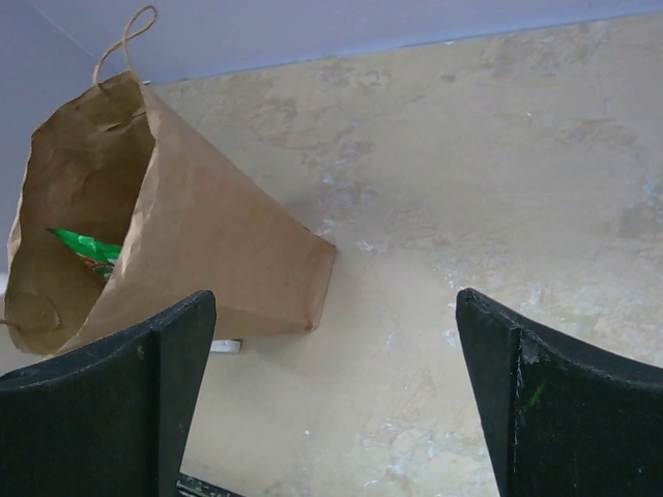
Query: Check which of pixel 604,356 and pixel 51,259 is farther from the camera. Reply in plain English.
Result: As for pixel 604,356 and pixel 51,259, the farther away is pixel 51,259.
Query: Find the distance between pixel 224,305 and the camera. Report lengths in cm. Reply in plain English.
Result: From the lens, pixel 224,305 is about 40.5 centimeters away.
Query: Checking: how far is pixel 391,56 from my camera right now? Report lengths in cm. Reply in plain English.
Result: The camera sees pixel 391,56 at a depth of 66.9 centimeters.
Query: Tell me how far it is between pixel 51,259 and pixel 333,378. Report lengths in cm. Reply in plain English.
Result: A string stretched from pixel 51,259 to pixel 333,378 would measure 35.3 centimeters.
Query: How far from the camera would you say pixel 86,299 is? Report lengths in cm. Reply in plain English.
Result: The image puts pixel 86,299 at a depth of 43.5 centimeters.
